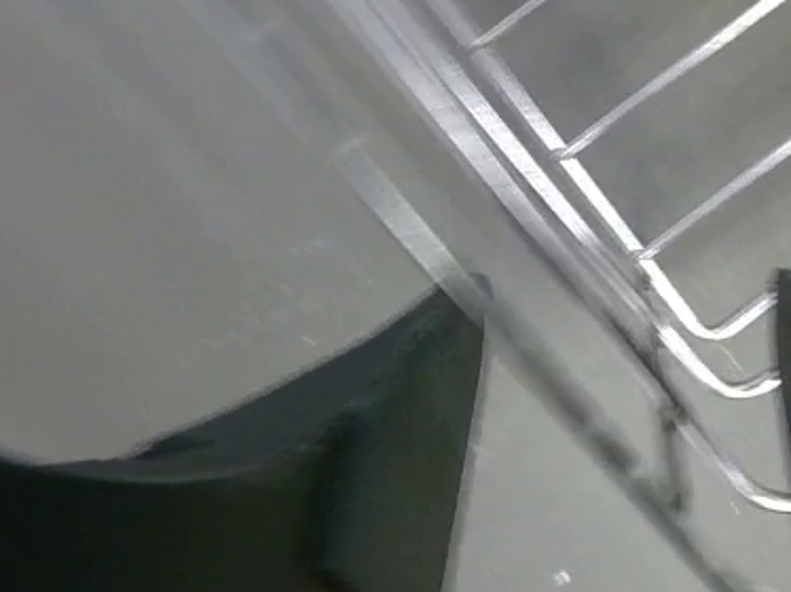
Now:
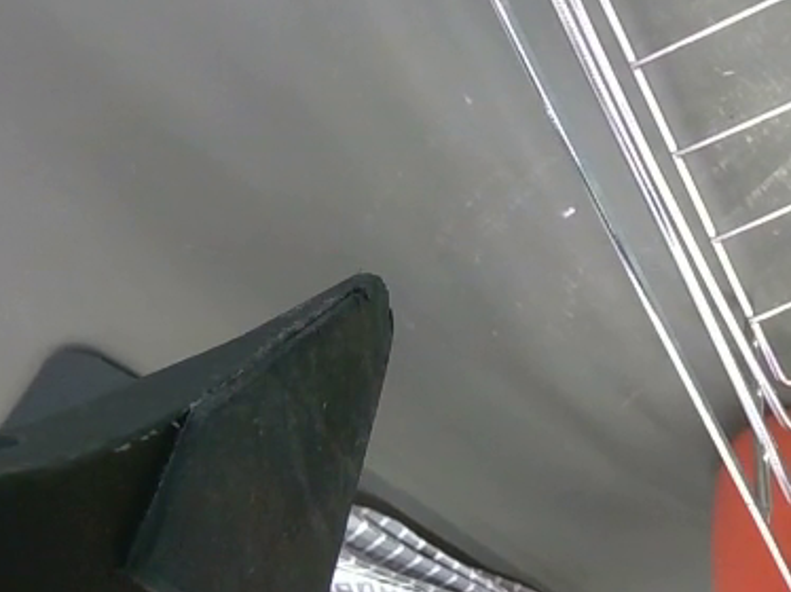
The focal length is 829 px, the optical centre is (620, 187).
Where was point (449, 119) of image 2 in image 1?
hidden
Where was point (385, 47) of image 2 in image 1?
hidden
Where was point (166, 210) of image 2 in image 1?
hidden
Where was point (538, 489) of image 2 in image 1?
out of view
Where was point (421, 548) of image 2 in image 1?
out of view
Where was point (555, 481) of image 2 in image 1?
out of view
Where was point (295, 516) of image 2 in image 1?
on the gripper
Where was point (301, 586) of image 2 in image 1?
on the gripper
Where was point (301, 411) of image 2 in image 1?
on the gripper
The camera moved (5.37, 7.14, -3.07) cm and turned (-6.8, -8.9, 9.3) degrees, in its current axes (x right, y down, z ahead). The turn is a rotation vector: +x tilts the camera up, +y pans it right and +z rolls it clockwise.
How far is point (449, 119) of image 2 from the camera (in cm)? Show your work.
Same point in image 1: hidden, so can't triangulate
Depth by eye ≈ 26.2 cm
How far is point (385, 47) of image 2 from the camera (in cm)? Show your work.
Same point in image 1: hidden, so can't triangulate
Depth by eye ≈ 25.4 cm
